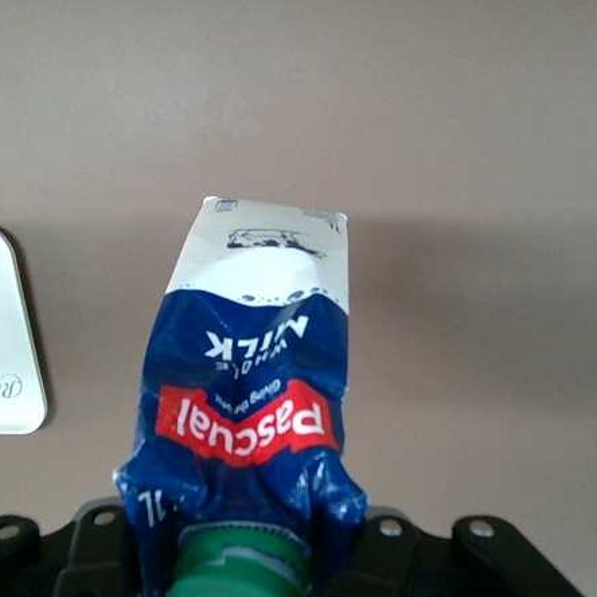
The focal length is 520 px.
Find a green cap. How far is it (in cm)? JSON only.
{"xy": [230, 569], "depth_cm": 10.2}
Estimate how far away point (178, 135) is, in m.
0.44
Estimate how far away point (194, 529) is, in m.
0.11
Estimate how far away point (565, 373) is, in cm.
44.7
